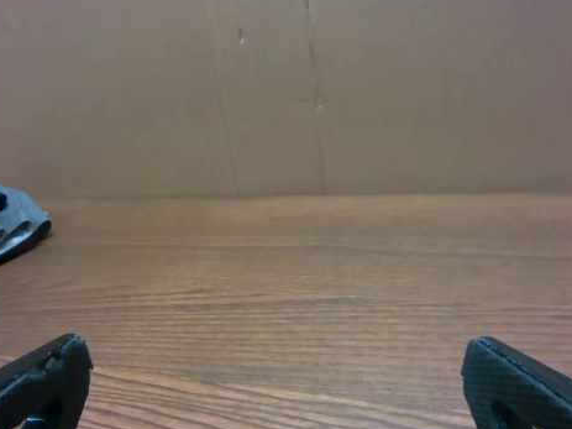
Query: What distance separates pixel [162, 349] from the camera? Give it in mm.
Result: 370 mm
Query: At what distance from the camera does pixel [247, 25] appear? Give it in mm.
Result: 560 mm
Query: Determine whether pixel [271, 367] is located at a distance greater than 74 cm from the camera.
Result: Nope
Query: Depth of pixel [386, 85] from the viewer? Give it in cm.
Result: 56.4 cm
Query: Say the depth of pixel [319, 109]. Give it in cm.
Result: 59.7 cm
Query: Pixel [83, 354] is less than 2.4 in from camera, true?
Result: Nope
